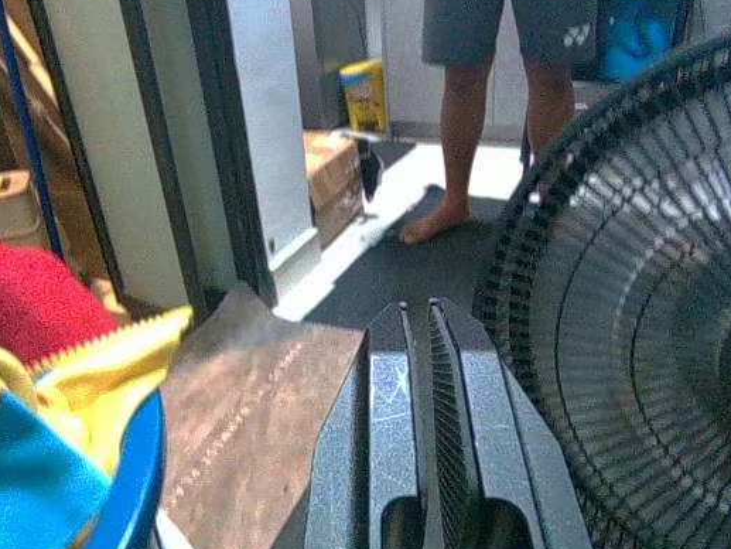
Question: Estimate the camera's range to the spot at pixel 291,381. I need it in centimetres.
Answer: Roughly 99.9 cm from the viewpoint.

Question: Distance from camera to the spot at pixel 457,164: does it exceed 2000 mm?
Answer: No

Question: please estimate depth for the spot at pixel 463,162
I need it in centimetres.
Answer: That's 135.7 cm.

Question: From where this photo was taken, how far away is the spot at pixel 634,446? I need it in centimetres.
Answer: The depth is 32.7 cm.

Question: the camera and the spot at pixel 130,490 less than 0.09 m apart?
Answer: No

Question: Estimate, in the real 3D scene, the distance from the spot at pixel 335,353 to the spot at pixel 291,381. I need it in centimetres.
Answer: I'd say 9.7 cm.

